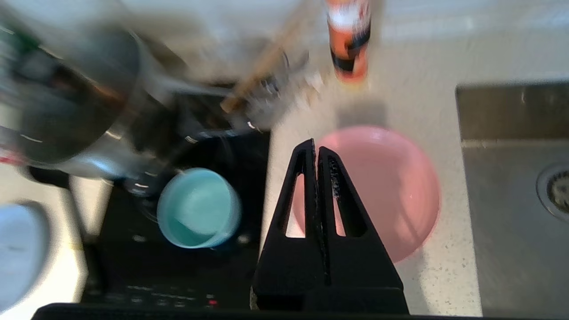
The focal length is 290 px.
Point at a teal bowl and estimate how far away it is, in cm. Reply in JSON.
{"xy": [199, 208], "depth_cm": 46.1}
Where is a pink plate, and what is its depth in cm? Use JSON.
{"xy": [390, 191], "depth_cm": 41.5}
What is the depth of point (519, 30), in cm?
45.6
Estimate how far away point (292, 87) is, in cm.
51.4
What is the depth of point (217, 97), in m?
0.513
